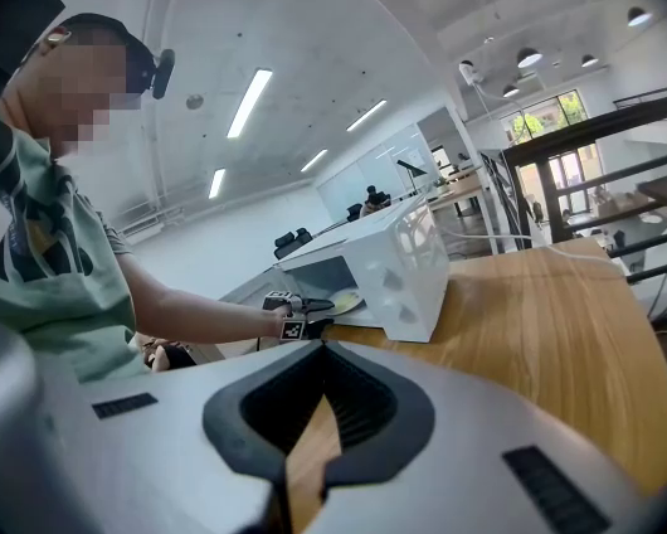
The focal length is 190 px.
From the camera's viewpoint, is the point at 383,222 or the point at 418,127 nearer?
the point at 383,222

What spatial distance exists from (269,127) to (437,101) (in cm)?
408.8

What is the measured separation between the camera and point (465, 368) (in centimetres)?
26.6

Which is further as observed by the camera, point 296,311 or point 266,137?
point 266,137

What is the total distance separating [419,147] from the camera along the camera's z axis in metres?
4.095

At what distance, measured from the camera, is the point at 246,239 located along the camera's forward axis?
5131 mm

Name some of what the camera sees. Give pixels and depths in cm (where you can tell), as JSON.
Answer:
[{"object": "microwave", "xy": [395, 265], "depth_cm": 29.9}, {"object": "plate", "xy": [344, 302], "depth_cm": 57.7}, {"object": "bare forearm", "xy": [188, 310]}]

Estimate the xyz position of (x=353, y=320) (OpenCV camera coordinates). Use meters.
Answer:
(0.053, 0.147, 0.512)

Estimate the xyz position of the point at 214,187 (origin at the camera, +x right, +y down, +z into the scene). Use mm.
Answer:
(-2523, -1662, 3396)

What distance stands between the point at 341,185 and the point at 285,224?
2.206m

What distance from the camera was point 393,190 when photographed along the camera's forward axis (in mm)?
4956

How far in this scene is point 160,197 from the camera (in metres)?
3.105

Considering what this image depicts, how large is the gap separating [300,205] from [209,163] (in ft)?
10.535

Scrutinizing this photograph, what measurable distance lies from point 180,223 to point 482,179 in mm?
7659

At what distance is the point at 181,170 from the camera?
322.9 centimetres

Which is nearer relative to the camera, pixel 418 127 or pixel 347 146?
pixel 418 127

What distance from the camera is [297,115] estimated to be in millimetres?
3656

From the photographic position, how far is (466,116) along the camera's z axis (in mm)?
3911
